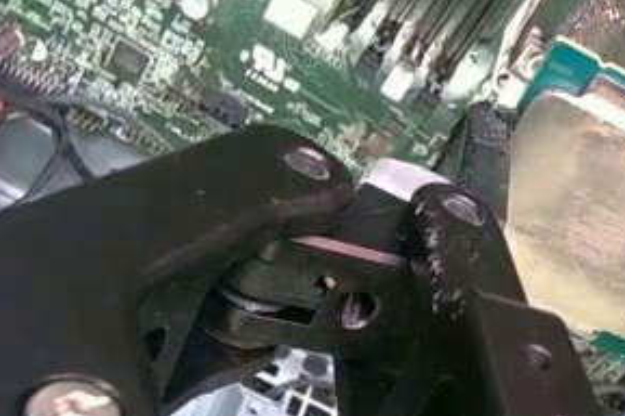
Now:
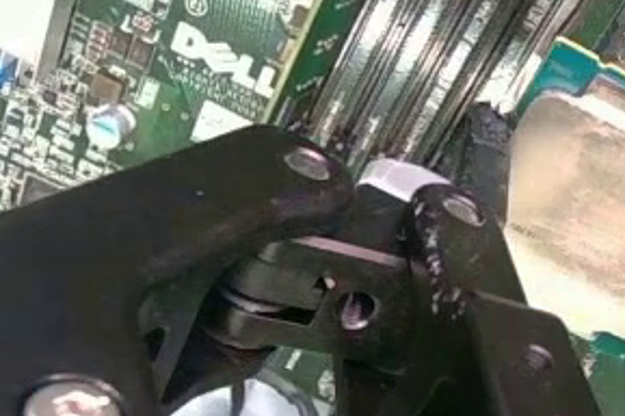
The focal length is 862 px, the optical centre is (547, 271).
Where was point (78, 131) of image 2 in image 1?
[169, 4]
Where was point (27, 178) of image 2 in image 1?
[117, 42]
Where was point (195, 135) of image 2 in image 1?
[266, 19]
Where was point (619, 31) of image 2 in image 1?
out of view
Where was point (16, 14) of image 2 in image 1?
out of view
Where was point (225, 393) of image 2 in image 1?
hidden
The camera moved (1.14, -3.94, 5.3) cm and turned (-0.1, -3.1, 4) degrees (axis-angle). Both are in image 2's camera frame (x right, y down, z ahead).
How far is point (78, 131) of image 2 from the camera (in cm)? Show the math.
Match in image 1: (169, 4)
Lens distortion: small
Corrected for the turn = (169, 4) rotated by (0.1, 3.1, -4) degrees = (206, 33)
Disparity in x = 206 - 78 = 128 px
Pixels from centre = 206 - 547 = -341 px
Depth = (focal length * move right - pixels from centre * move ahead) / disparity = (862 * 1.14 - (-341) * 5.3) / 128 = (982.68 - (-1807.3)) / 128 = 2789.98 / 128 = 21.8 cm
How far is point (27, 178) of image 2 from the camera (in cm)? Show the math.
Match in image 1: (117, 42)
Lens distortion: too large to triangulate
Depth by eye ≈ 22.5 cm
